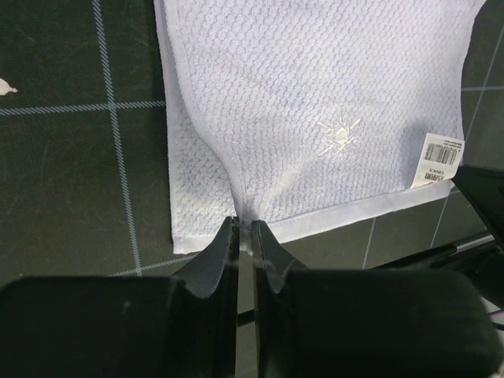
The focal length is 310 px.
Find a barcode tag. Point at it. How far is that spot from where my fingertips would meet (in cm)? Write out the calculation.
Where the fingertips would meet: pixel (245, 228), depth ≈ 14.9 cm
Barcode tag: pixel (442, 151), depth ≈ 23.3 cm
Forward = object depth − fingertip depth = 23.3 − 14.9 = 8.4 cm
Right of the fingertips ≈ 14.7 cm
Down from the fingertips ≈ -4.8 cm
Total distance = √(forward² + right² + down²) = √(8.4² + 14.7² + (-4.8)²) = 17.6 cm
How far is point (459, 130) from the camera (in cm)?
26.3
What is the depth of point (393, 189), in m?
0.269
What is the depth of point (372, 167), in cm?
24.9
